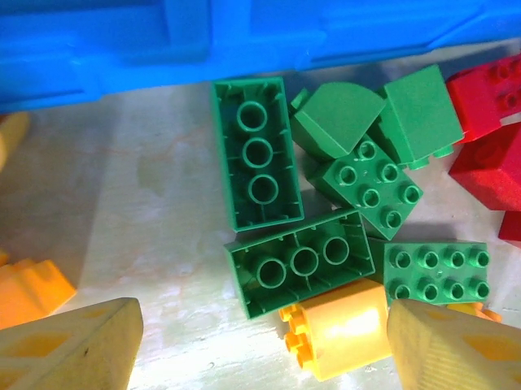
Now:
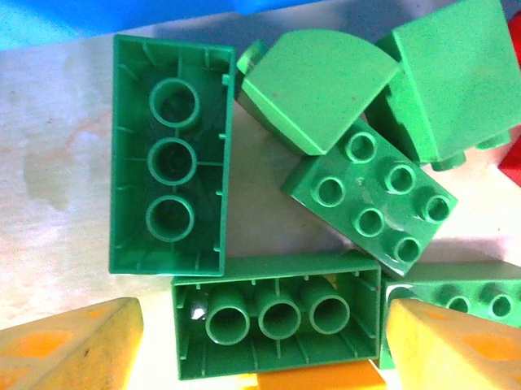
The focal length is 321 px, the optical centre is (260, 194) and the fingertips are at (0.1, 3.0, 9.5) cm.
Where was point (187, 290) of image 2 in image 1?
[241, 253]
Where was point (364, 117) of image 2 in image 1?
[367, 133]
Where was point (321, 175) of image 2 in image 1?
[342, 165]
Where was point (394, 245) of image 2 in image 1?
[386, 215]
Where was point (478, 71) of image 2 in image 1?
[430, 108]
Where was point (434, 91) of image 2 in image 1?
[407, 118]
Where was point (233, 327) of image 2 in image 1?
[275, 274]
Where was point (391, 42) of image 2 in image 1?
[382, 91]
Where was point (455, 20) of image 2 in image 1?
[416, 80]
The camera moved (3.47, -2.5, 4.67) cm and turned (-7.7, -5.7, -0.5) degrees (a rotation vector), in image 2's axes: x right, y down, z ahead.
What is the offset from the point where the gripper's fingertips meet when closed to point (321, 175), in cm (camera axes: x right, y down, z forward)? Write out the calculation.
Match in image 1: (342, 165)
Lens distortion: small
With the camera's turn undone = (342, 165) rotated by (7.7, 5.7, 0.5) degrees = (380, 120)
Disparity in x = 380 − 321 = 59 px
Pixels from centre = 380 − 260 = 120 px
Depth = (focal length × move right − pixels from centre × move ahead) ÷ disparity = (321 × 3.47 − 120 × 4.67) ÷ 59 = (1113.87 − 560.4) ÷ 59 = 553.47 ÷ 59 = 9.4 cm
Right of the camera = (x − centre x) × depth ÷ focal length = (321 − 260) × 9.4 ÷ 321 = 1.8 cm
Down from the camera = (y − centre y) × depth ÷ focal length = (175 − 194) × 9.4 ÷ 321 = -0.6 cm
Offset = (right, down, depth) − fingertips = (1.8, -0.6, 9.4) − (0.1, 3.0, 9.5) = (1.7, -3.6, -0.1) cm
Would the fingertips close on that exact spot? no
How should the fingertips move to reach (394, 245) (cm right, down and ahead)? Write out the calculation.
Match in image 1: (386, 215)
Lens distortion: small
With the camera's turn undone = (386, 215) rotated by (7.7, 5.7, 0.5) degrees = (425, 173)
Disparity in y = 173 − 245 = -72 px
Pixels from centre = 173 − 194 = -21 px
Depth = (focal length × move down − pixels from centre × move ahead) ÷ disparity = (321 × (-2.5) − (-21) × 4.67) ÷ (-72) = (-802.5 − (-98.07)) ÷ (-72) = -704.43 ÷ (-72) = 9.8 cm
Right of the camera = (x − centre x) × depth ÷ focal length = (394 − 260) × 9.8 ÷ 321 = 4.1 cm
Down from the camera = (y − centre y) × depth ÷ focal length = (245 − 194) × 9.8 ÷ 321 = 1.6 cm
Offset = (right, down, depth) − fingertips = (4.1, 1.6, 9.8) − (0.1, 3.0, 9.5) = (4.0, -1.4, 0.3) cm
Would the fingertips close on that exact spot? maybe
